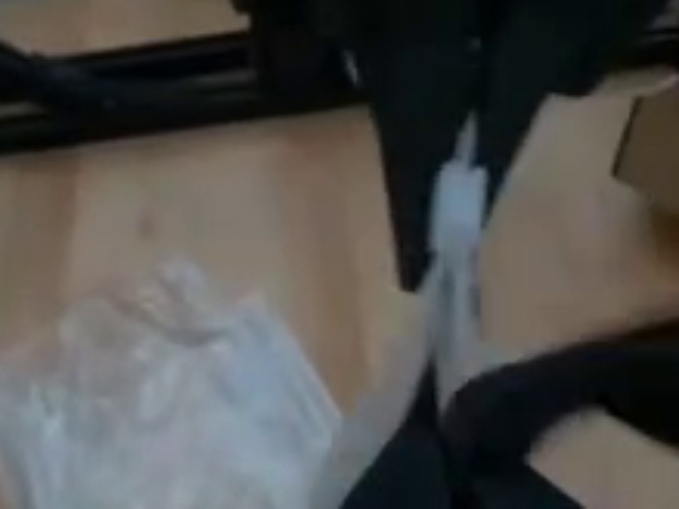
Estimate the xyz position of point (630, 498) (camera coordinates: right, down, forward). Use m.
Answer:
(0.140, 0.118, 0.478)

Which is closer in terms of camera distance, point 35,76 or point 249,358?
point 249,358

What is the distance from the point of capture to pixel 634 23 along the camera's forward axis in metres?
0.21

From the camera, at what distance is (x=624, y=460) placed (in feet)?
1.61

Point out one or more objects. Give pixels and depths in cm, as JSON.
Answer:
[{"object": "narrow gathered strip", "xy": [448, 237], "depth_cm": 18.0}]

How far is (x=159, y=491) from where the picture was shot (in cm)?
50.0

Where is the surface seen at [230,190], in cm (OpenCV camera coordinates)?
(-6.8, -3.9, 63.8)

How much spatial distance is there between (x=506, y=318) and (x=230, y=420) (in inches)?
6.34

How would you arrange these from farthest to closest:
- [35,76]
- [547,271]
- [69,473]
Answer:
[35,76] → [547,271] → [69,473]

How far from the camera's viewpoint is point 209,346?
1.827ft

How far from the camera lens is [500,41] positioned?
194mm

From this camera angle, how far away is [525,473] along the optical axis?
0.09 metres

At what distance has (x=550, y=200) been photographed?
61.1cm

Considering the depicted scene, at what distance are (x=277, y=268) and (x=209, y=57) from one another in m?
0.19

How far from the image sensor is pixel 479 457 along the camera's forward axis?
9.5 cm

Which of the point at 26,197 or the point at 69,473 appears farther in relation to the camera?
the point at 26,197

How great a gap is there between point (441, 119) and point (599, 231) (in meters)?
0.42

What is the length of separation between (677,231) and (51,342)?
0.37 meters
